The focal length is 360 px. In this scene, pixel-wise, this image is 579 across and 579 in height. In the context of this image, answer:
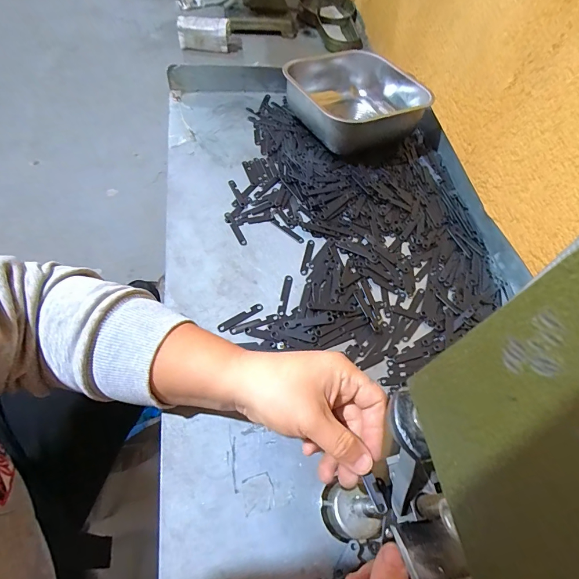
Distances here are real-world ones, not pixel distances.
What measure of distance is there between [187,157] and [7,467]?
395 millimetres

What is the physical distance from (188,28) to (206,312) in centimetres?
223.1

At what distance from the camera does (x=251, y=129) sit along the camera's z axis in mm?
537

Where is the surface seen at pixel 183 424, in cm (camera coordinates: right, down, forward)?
(-9.2, 11.7, 31.0)

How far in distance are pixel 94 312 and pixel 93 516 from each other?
16.15 inches

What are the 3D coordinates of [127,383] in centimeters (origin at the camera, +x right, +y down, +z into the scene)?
(-12.5, 7.2, 27.5)

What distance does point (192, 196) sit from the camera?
1.477 feet

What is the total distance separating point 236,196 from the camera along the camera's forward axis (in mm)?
457

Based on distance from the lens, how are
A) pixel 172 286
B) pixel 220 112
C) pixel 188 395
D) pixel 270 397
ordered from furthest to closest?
pixel 220 112 > pixel 172 286 > pixel 188 395 > pixel 270 397

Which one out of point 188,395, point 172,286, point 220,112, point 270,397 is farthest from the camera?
point 220,112

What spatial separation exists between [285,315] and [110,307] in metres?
0.167

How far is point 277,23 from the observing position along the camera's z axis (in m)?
2.115

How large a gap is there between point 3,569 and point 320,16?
271.7 centimetres

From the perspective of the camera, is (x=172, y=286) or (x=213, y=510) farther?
(x=172, y=286)

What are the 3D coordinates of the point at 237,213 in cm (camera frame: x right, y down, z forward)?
(-6.4, -9.4, 44.3)

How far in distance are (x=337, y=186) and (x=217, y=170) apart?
162mm

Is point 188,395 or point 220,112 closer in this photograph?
point 188,395

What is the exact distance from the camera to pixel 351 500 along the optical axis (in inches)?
11.11

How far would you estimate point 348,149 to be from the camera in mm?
493

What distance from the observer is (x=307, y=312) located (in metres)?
0.376

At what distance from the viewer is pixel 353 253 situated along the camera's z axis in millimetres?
429

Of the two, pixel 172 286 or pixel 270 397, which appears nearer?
pixel 270 397

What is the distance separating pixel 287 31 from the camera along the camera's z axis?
2.168 m
